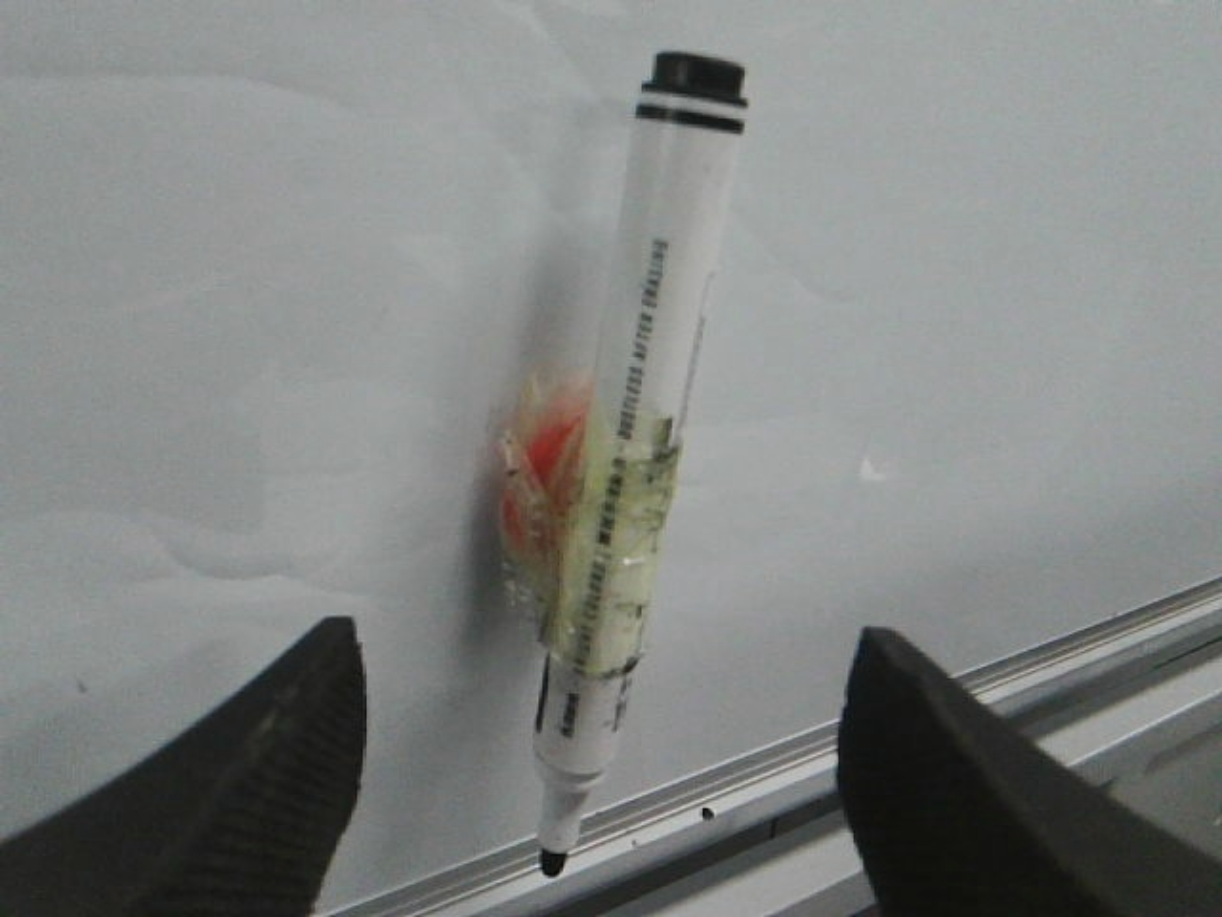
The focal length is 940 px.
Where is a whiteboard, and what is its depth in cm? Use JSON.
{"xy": [302, 234], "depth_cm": 13.3}
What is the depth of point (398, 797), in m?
0.183
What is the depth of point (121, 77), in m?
0.116
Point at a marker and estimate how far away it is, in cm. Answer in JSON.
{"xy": [694, 106], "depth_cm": 12.9}
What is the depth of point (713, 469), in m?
0.187
